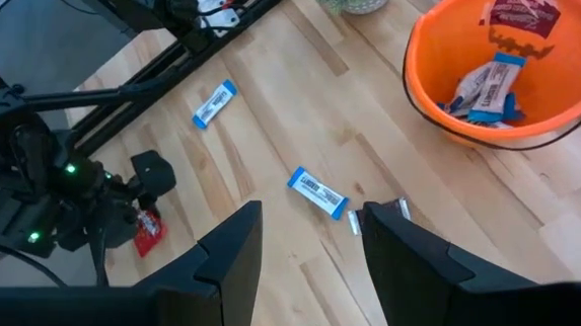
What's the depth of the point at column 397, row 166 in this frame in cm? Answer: 45
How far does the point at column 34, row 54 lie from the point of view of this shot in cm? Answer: 222
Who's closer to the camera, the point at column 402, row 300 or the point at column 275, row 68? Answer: point at column 402, row 300
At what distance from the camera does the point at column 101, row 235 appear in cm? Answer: 45
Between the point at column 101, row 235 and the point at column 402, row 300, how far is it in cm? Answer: 47
